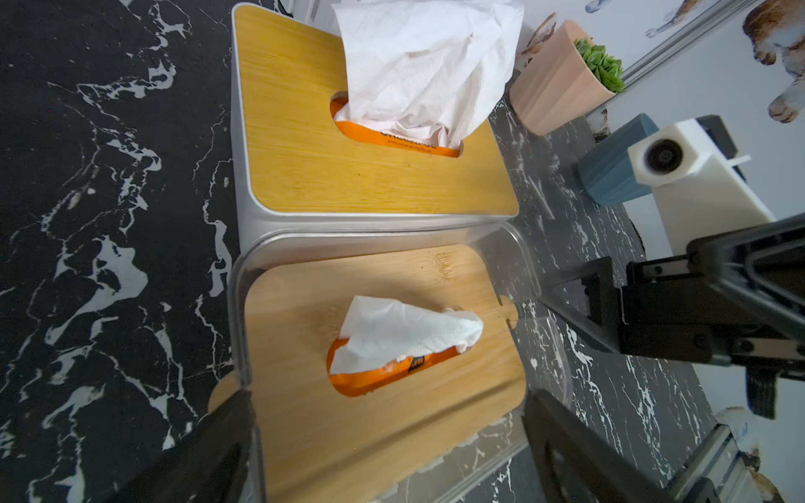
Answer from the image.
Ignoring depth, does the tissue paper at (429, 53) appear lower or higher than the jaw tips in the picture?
In the picture, the tissue paper at (429, 53) appears higher than the jaw tips.
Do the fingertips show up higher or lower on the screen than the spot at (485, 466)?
The fingertips are higher in the shot.
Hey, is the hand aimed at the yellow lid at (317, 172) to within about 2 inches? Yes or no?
no
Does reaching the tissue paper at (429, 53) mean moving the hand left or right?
Right, judging by the image.
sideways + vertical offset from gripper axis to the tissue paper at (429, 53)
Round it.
Move the gripper 2 centimetres right and 11 centimetres up.
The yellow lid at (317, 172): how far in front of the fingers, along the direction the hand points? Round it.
9 centimetres along the approach axis.
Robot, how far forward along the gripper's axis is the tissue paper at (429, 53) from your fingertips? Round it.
Approximately 13 centimetres.
